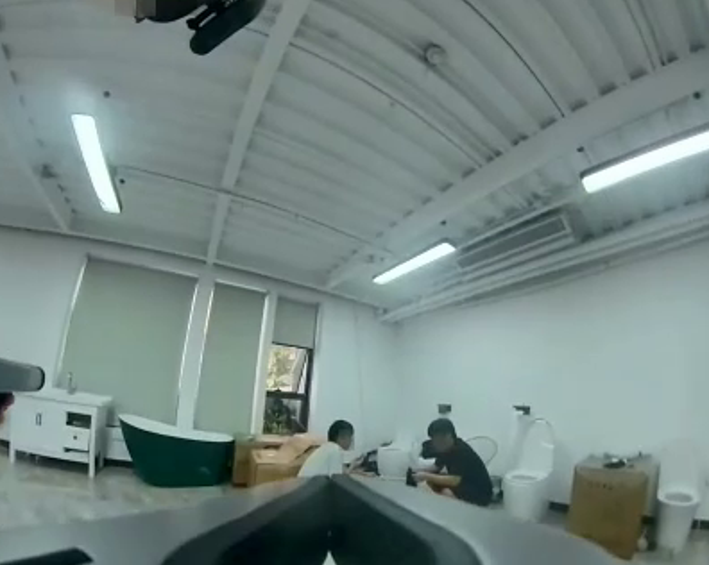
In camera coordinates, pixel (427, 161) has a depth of 2.16 m.
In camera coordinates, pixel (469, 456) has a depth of 1.90 m.
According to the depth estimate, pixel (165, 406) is 2.59 m from the camera.
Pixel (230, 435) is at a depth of 2.86 m.
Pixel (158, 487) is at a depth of 1.74 m.
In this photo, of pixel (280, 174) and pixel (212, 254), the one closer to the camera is pixel (280, 174).
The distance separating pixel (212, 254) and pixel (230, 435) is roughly 2.37 m.
